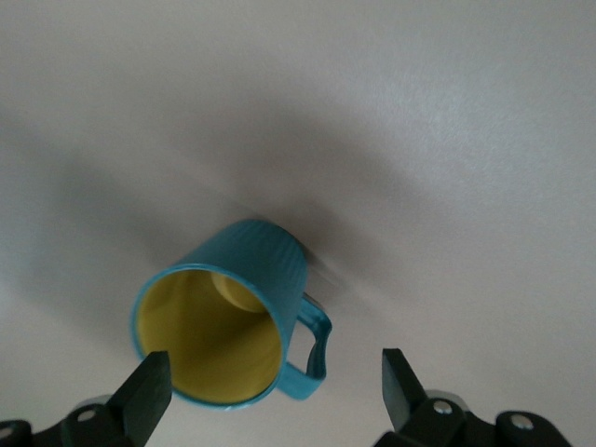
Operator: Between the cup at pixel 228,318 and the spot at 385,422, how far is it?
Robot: 147 mm
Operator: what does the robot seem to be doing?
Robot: it looks like it's reaching toward a mug, probably to pick it up.
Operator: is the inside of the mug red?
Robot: no, it's yellow
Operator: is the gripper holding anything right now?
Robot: no, it's empty
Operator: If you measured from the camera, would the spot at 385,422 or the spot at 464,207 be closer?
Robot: the spot at 464,207
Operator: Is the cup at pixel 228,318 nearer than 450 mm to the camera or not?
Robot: yep
